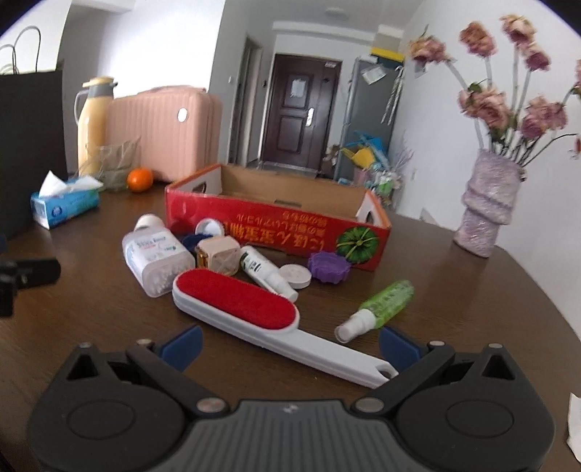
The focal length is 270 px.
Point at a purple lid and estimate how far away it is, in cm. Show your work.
Position in the image: (329, 268)
Edges: (308, 258), (346, 277)
Size in the image = √((346 - 308)² + (277 - 258)²) = 42 px
True size ≈ 5.5 cm
Distance from the camera = focal length · true size / size in the image = 270 · 5.5 / 42 = 35.4 cm
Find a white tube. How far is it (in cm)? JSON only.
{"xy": [265, 272], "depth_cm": 30.0}
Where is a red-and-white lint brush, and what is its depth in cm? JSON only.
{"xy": [254, 312], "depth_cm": 23.5}
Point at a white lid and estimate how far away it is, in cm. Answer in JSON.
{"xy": [296, 276], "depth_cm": 33.3}
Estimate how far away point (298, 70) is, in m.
3.912
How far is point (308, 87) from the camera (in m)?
4.049
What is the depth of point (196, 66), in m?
2.205
